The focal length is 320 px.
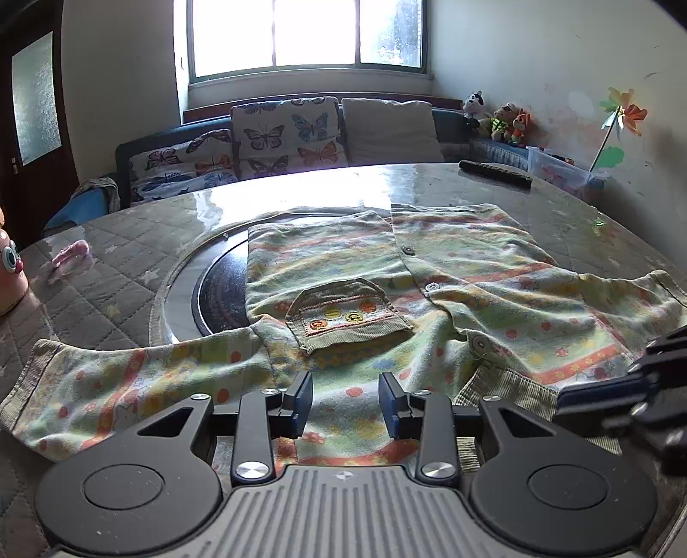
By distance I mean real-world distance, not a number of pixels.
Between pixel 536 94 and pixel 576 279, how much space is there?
201.6cm

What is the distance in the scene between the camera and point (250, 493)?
0.052m

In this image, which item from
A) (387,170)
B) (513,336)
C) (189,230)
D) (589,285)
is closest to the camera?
(513,336)

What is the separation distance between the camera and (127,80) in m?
1.206

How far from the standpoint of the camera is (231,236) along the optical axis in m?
0.370

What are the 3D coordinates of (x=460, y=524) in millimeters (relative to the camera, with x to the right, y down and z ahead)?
(20, 39, 43)

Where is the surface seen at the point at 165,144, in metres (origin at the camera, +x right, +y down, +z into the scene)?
(-1.041, -0.903, 1.446)

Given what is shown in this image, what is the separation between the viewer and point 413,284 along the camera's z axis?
11.15 inches

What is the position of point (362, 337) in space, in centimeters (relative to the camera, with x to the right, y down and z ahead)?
(1.1, 2.5, 22.6)

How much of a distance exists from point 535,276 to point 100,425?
38.8 centimetres

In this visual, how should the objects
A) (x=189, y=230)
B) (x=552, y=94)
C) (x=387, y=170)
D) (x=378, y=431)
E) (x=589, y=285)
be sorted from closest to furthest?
1. (x=378, y=431)
2. (x=589, y=285)
3. (x=189, y=230)
4. (x=387, y=170)
5. (x=552, y=94)

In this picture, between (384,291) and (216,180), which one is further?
(216,180)

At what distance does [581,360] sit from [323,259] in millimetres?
256

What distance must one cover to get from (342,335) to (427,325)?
0.205ft

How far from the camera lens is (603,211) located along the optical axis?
124.6cm

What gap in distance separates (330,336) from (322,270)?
0.096 m

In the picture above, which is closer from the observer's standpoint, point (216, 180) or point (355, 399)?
point (355, 399)

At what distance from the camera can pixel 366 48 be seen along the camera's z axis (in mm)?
2160

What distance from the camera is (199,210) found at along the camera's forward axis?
44.7 centimetres

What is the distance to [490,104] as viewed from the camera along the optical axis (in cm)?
186.2

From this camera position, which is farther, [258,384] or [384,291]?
[384,291]

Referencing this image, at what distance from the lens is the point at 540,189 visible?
22.27 inches

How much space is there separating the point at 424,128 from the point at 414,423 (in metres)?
2.064
